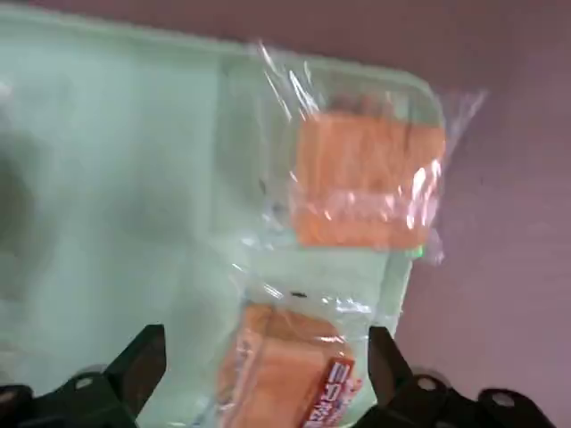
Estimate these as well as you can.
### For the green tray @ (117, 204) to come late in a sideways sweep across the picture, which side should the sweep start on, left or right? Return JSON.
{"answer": "right"}

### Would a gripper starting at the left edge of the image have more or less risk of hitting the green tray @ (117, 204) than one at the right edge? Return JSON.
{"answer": "more"}

